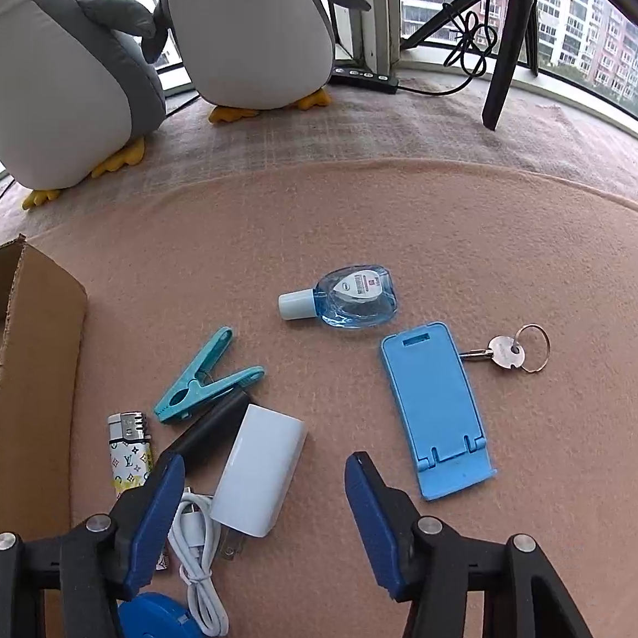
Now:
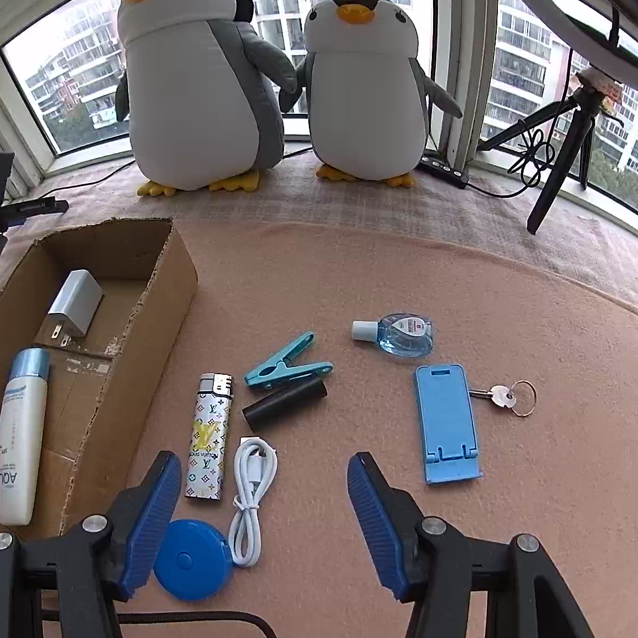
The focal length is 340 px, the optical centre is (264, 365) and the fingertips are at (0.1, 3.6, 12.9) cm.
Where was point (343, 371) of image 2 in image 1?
[281, 369]
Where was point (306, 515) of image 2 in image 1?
[274, 568]
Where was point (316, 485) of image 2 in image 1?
[277, 531]
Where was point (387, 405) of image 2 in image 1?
[349, 403]
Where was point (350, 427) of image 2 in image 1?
[305, 445]
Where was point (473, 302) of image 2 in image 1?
[440, 228]
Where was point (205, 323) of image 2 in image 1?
[104, 346]
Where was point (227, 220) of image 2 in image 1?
[112, 207]
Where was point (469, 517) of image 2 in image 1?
[485, 523]
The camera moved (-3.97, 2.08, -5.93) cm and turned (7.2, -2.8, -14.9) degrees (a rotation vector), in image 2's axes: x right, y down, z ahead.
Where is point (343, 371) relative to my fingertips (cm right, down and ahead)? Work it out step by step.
Same point in image 1: (281, 369)
Lens distortion: small
With the camera's turn undone = (281, 369) rotated by (-7.2, 2.8, 14.9) degrees = (291, 418)
Parallax in x = 291 - 343 = -52 px
Pixels from centre = 291 - 264 = 27 px
Depth = (focal length * move right - pixels from centre * move ahead) / parallax = (340 * (-3.97) - 27 * (-5.93)) / (-52) = (-1349.8 - (-160.11)) / (-52) = -1189.69 / (-52) = 22.9 cm
Right of the camera = (x - centre x) * depth / focal length = (343 - 264) * 22.9 / 340 = 5.3 cm
Down from the camera = (y - centre y) * depth / focal length = (371 - 365) * 22.9 / 340 = 0.4 cm
From the fingertips = (right, down, depth) - fingertips = (5.3, 0.4, 22.9) - (0.1, 3.6, 12.9) = (5.2, -3.2, 10.0) cm
Between the fingers? no
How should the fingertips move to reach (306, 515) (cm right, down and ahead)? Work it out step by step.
Same point in image 1: (274, 568)
Lens distortion: too large to triangulate
Depth ~ 18.2 cm
Right of the camera ~ 2.4 cm
Down from the camera ~ 8.6 cm
From the fingertips = (right, down, depth) - fingertips = (2.4, 8.6, 18.2) - (0.1, 3.6, 12.9) = (2.3, 5.0, 5.3) cm
Between the fingers? no
